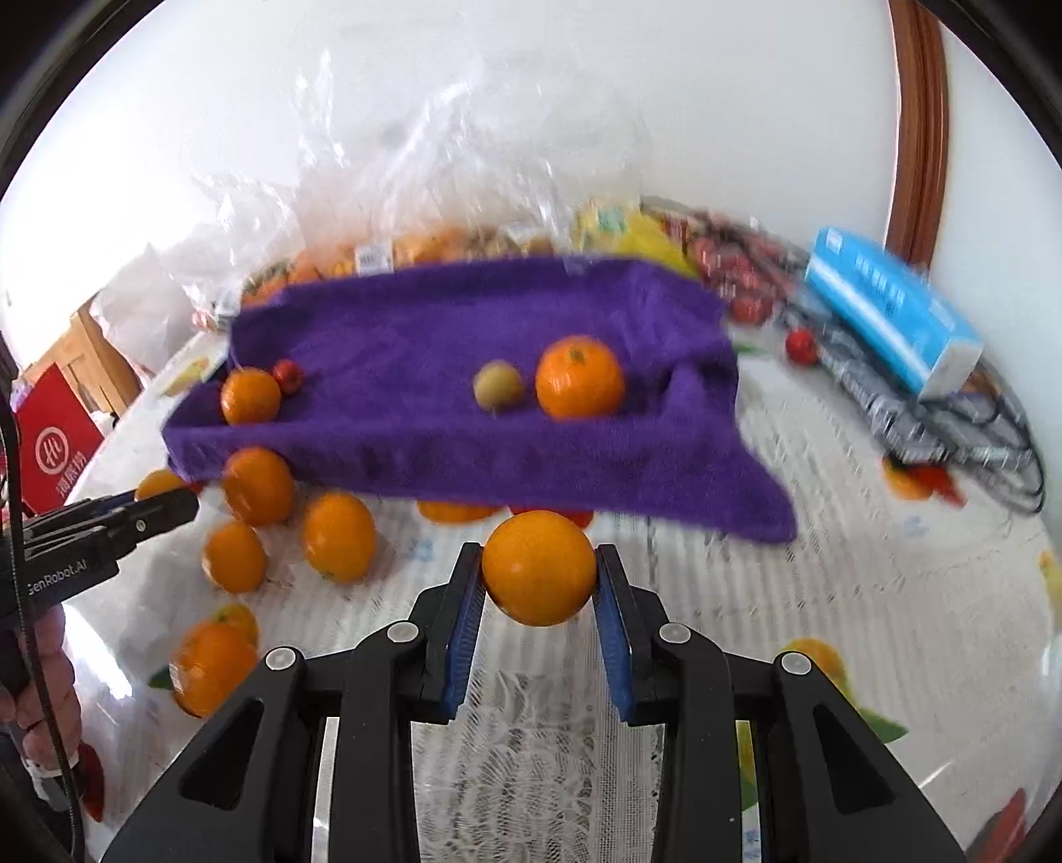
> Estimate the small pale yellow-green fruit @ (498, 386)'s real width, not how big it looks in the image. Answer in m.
~0.03 m
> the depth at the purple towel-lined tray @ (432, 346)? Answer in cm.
~27 cm
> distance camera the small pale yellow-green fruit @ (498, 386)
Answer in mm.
~208 mm
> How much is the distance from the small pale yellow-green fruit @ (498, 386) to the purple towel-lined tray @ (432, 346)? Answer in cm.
~9 cm
